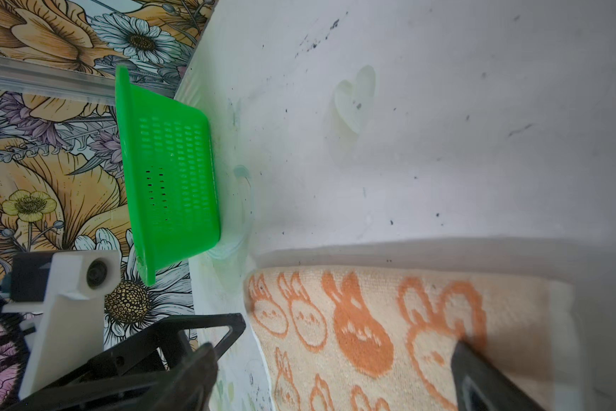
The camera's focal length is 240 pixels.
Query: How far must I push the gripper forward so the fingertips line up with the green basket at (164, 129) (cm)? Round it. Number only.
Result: 26
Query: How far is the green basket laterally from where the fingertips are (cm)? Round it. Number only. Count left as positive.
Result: 21
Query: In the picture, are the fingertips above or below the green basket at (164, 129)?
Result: below
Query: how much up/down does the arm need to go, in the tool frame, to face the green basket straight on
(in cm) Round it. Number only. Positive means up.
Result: 5
